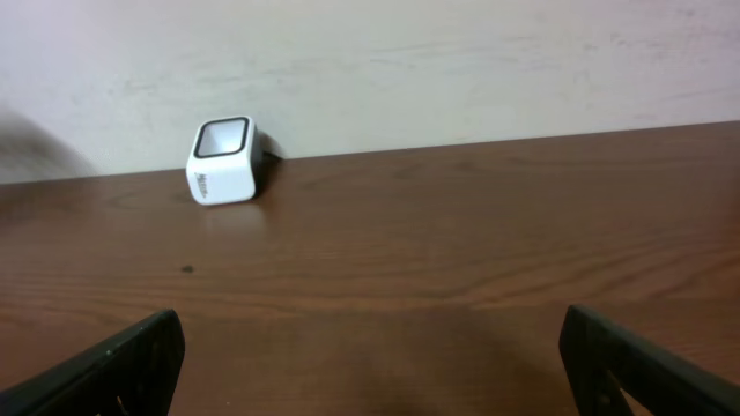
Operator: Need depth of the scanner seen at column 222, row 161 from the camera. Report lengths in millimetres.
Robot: approx. 491 millimetres
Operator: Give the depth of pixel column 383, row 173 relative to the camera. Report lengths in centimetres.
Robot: approx. 54.6 centimetres
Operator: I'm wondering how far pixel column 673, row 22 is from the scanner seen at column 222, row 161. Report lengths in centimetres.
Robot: approx. 61.5 centimetres
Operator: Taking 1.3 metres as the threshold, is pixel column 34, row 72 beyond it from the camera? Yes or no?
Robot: no
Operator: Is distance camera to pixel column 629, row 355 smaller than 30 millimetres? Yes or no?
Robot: no
